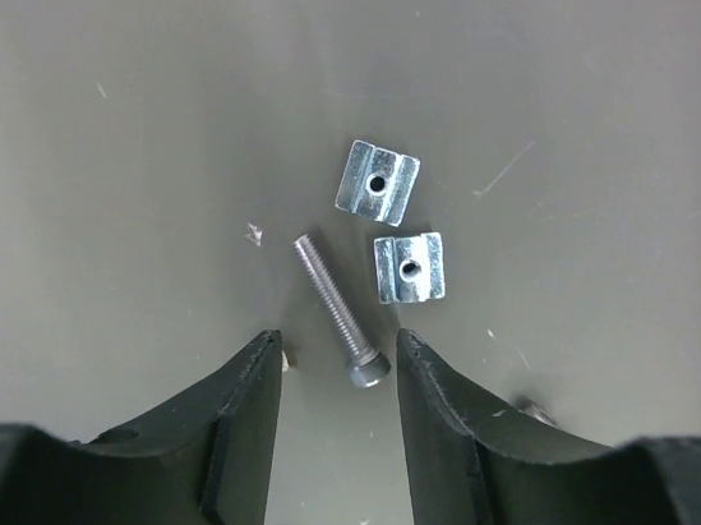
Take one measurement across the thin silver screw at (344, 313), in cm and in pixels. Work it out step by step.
True span ≈ 5.1 cm
Edges: (310, 234), (376, 384)
Span in the image = sqrt((376 - 310)^2 + (384 - 234)^2) = 164 px
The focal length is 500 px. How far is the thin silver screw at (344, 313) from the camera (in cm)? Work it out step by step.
Distance from the camera = focal length * true span / span in the image = 500 * 5.1 / 164 = 15.5 cm
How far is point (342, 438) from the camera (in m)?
0.165
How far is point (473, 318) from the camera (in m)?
0.153
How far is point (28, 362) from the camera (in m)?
0.161
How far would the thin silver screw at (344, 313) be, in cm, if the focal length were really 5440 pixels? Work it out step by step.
Distance from the camera = focal length * true span / span in the image = 5440 * 5.1 / 164 = 169.2 cm
